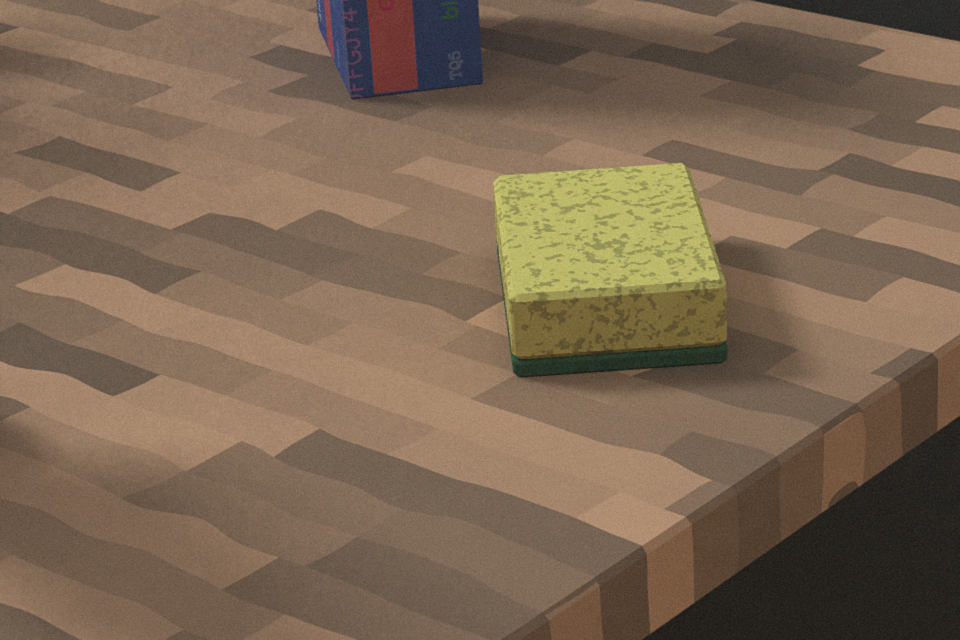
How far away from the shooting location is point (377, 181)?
1.034 meters

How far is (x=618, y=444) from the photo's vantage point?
2.710ft

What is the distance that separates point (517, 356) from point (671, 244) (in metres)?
0.066

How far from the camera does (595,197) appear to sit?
0.930m

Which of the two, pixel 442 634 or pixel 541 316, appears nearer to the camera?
pixel 442 634

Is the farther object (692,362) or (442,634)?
(692,362)

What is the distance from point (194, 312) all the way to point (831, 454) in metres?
0.232

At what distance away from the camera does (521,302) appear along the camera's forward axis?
33.85 inches

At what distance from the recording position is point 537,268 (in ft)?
2.881

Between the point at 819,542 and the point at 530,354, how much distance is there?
721 mm

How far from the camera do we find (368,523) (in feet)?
2.591

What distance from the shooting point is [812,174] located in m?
1.016

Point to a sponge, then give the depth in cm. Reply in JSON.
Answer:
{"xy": [608, 271], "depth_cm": 87.3}

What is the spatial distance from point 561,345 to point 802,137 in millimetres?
223

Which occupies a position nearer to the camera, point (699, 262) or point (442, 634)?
point (442, 634)

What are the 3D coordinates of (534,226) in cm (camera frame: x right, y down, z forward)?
(1.8, -3.1, 91.0)

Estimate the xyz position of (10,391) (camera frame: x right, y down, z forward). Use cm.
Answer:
(-15.2, 2.3, 88.4)

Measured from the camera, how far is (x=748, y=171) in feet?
3.353
